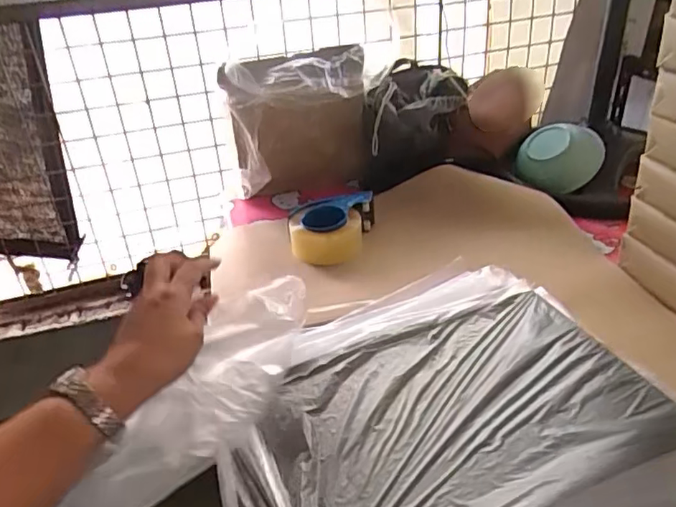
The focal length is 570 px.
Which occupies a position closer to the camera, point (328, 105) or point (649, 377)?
point (649, 377)

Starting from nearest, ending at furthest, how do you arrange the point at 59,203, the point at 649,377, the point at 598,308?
the point at 649,377, the point at 598,308, the point at 59,203

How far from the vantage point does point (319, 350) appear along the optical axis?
0.62 m

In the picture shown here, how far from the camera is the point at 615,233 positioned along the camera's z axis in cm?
95.3

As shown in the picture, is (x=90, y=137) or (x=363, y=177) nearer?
(x=90, y=137)

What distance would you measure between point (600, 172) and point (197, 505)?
1.16 meters

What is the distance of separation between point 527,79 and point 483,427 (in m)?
0.94

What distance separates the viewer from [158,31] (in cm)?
99.4

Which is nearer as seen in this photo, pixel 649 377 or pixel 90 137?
pixel 649 377

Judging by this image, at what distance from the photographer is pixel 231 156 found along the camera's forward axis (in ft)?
3.78

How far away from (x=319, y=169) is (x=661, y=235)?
622mm

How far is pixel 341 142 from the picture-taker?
1103mm

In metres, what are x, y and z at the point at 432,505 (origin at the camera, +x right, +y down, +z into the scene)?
(0.077, 0.205, 0.463)

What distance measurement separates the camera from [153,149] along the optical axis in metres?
1.11

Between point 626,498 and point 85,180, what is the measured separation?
3.338 ft

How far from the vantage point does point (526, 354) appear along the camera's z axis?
2.022 feet

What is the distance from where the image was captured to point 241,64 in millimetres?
1011

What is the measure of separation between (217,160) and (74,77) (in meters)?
0.29

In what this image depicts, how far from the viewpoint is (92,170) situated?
1.09 meters

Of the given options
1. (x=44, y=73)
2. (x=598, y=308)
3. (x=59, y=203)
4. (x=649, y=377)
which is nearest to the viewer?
(x=649, y=377)

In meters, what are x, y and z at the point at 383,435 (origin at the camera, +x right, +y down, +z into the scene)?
(0.042, 0.169, 0.530)

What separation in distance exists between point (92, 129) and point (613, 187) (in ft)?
3.11

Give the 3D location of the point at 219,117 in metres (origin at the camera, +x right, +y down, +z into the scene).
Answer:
(-0.232, -0.267, 1.116)
